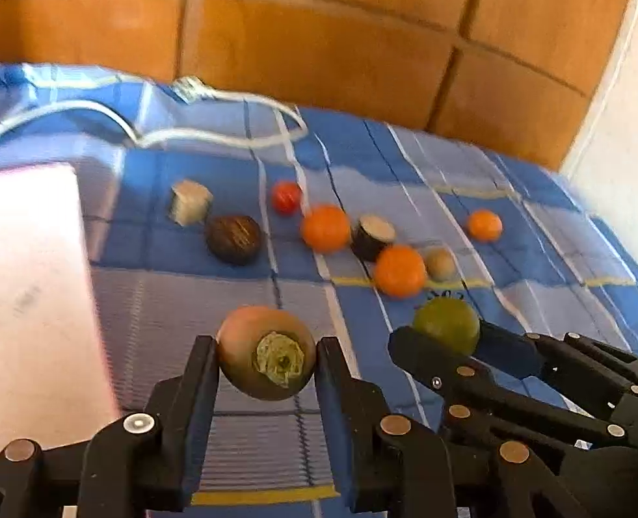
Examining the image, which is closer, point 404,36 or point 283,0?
point 283,0

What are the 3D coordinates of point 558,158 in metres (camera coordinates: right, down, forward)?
(0.526, -0.205, 0.733)

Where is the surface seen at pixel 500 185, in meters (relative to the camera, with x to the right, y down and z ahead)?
(0.260, -0.100, 0.520)

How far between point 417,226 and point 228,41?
325 millimetres

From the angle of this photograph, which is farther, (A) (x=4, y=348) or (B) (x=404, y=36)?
(B) (x=404, y=36)

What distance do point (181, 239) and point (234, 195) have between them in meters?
0.073

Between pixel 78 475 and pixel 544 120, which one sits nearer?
pixel 78 475

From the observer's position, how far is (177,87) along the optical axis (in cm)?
45.6

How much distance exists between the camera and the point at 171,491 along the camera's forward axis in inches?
2.40

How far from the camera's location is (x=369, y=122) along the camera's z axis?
0.529 m

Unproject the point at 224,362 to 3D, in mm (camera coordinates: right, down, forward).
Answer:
(-26, 29, 108)

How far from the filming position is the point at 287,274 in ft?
0.960

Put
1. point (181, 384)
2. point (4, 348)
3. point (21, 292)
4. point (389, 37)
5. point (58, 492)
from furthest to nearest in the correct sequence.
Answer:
point (389, 37) > point (21, 292) > point (4, 348) > point (181, 384) > point (58, 492)

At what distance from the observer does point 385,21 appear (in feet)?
1.545

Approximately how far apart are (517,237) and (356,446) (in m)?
0.422

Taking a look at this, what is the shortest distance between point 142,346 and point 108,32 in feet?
1.338

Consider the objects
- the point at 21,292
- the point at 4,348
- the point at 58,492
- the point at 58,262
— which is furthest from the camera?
the point at 58,262

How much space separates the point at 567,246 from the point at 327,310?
1.251ft

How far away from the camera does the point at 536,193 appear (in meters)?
0.554

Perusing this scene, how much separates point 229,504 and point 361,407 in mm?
121

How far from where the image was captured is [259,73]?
48.4 cm

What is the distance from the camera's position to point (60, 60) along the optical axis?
1.269 ft

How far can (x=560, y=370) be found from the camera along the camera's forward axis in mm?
153
